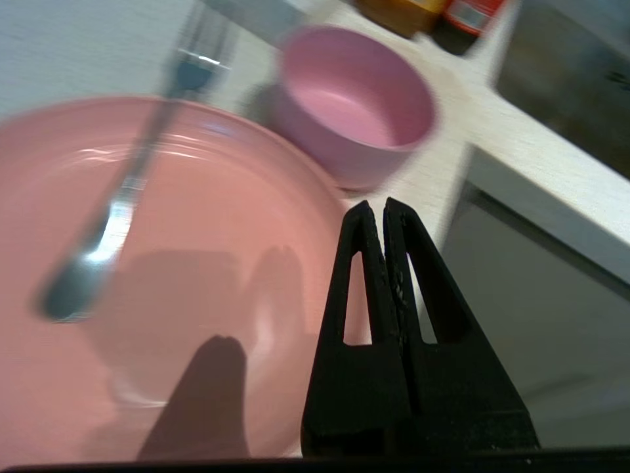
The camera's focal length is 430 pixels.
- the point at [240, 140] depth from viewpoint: 26.1cm
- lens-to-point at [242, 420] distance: 19.1cm
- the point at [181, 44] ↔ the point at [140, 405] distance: 25.2cm
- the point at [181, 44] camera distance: 31.9cm
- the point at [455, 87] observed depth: 41.0cm
